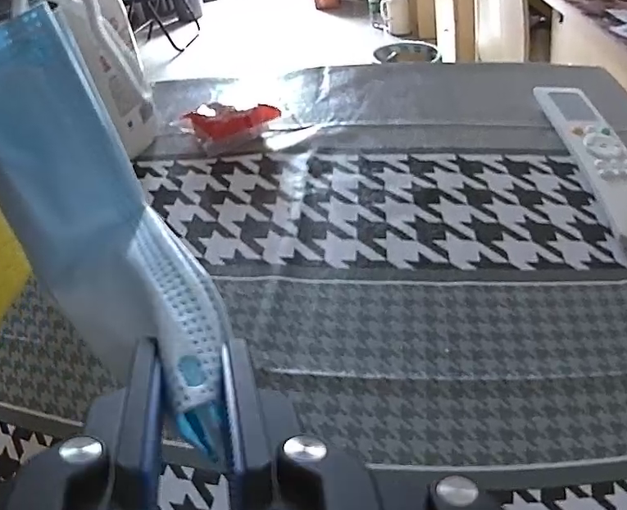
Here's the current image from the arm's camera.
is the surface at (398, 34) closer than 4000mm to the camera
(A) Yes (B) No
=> A
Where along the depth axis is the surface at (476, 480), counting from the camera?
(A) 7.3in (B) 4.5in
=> A
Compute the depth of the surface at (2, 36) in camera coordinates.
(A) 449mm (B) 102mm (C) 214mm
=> B
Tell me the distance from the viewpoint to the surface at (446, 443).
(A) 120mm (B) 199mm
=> B
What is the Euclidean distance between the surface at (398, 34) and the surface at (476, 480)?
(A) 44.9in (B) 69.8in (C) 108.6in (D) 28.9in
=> C
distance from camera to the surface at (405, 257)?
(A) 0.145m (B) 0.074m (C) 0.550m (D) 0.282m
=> D
